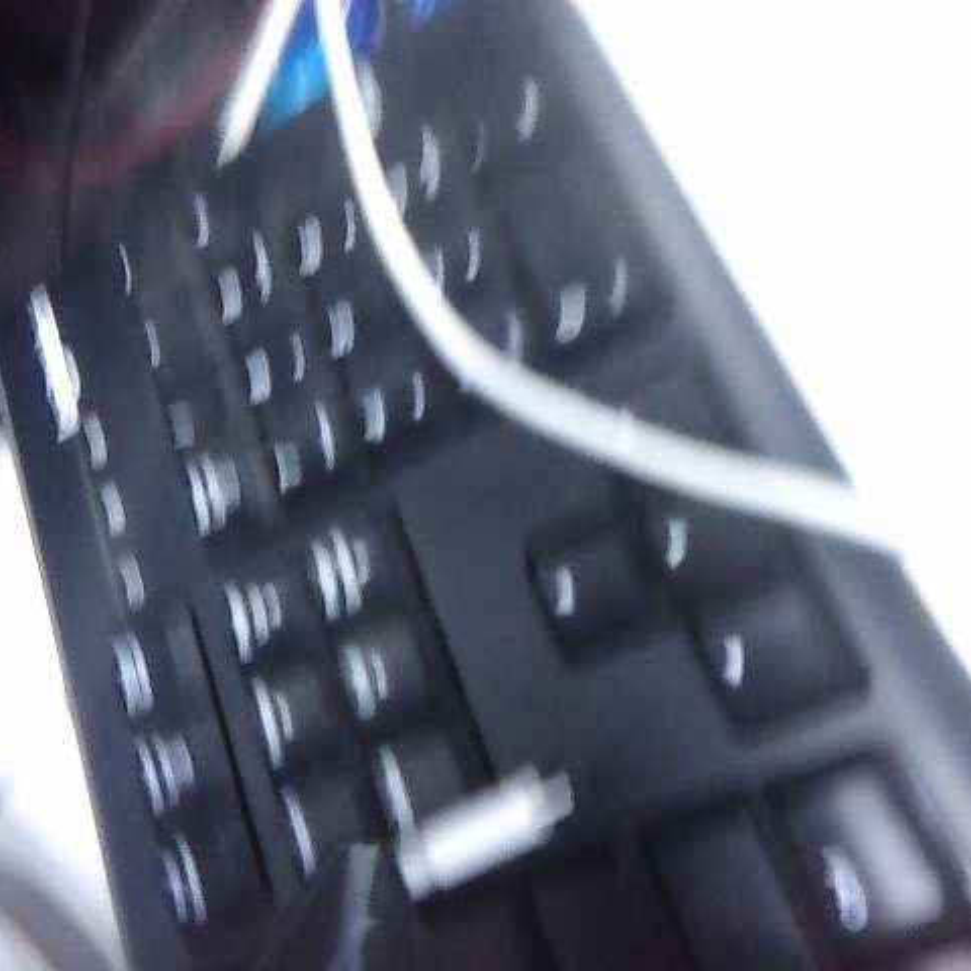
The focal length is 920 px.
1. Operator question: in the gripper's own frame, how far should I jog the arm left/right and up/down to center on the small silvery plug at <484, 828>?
The in-plane displacement from the gripper axis to the small silvery plug at <484, 828> amounts to 0.014m to the right and 0.035m down.
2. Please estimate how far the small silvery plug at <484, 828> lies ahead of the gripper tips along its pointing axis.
Roughly 0.034m.
